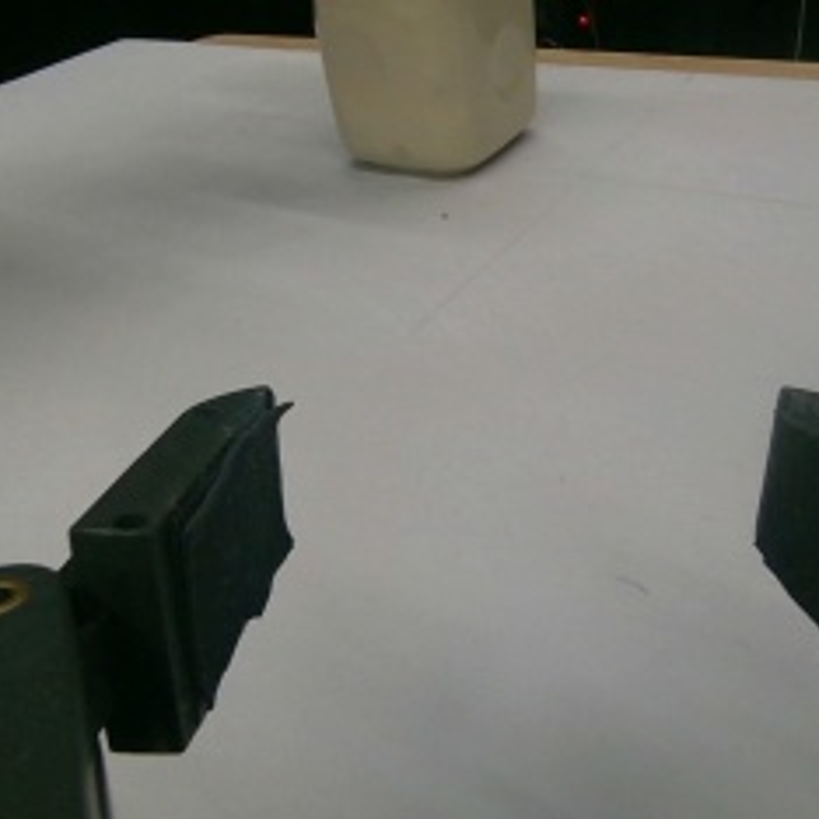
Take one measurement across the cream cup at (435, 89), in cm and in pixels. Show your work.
Real size ≈ 9.3 cm
Opposite edges: (330, 89), (533, 89)
Size in pixels = 533 - 330 = 203 px
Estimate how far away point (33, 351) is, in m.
0.27
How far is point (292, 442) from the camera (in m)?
0.22
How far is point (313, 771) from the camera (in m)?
0.14
